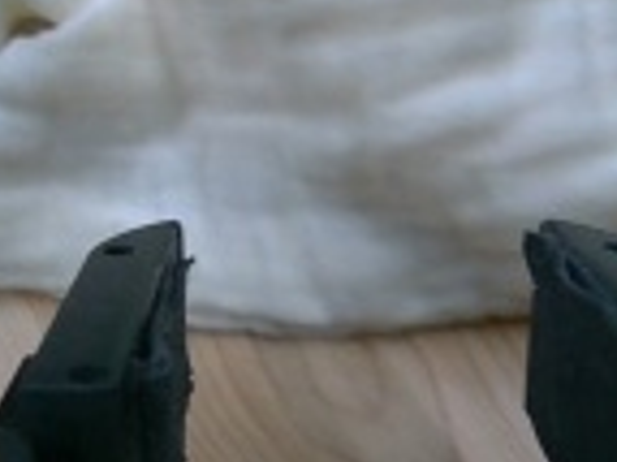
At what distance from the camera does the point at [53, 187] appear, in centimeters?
12.9 cm
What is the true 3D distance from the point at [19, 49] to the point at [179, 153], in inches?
1.1 in
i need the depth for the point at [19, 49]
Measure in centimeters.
13.1 cm
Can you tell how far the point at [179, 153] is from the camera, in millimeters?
130 mm
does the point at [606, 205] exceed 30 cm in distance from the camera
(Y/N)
N
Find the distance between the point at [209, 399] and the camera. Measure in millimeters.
130 mm
